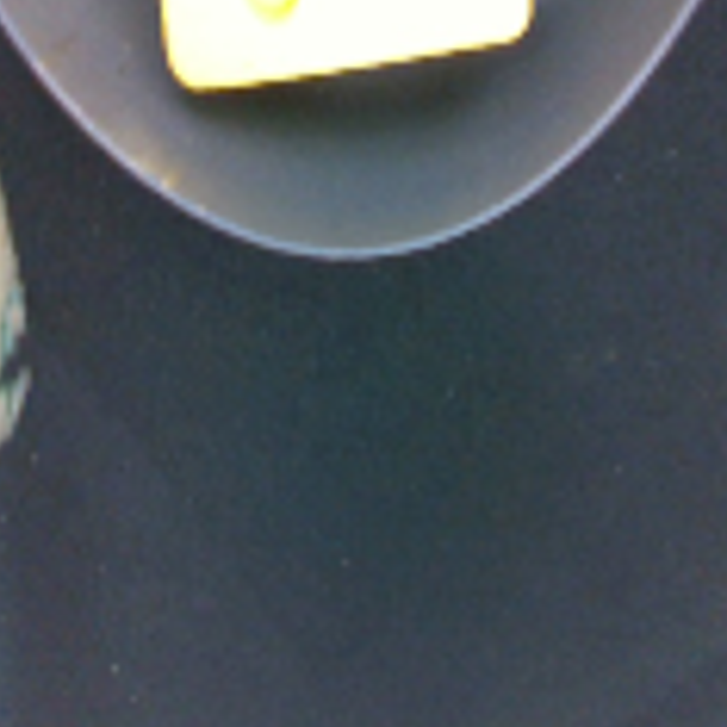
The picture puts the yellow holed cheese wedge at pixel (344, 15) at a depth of 0.108 meters.
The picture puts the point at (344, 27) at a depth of 0.108 meters.
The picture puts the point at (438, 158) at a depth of 0.115 meters.
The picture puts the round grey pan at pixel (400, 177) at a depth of 0.115 meters.
